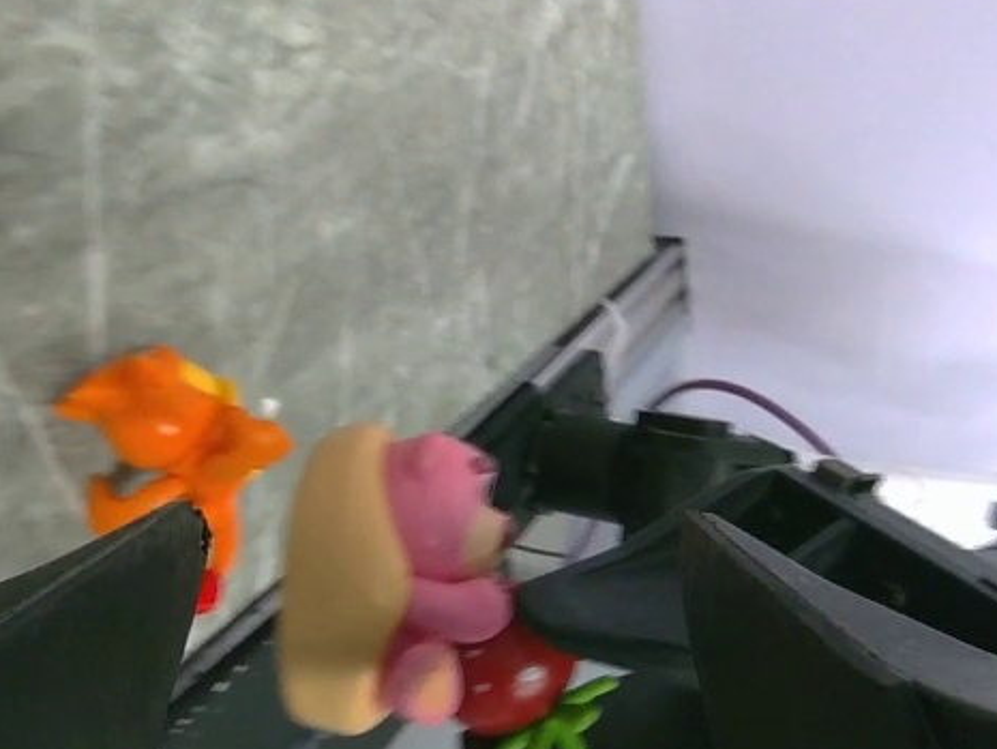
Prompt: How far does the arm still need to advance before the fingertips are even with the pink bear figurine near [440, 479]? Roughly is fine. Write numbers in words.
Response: twelve millimetres

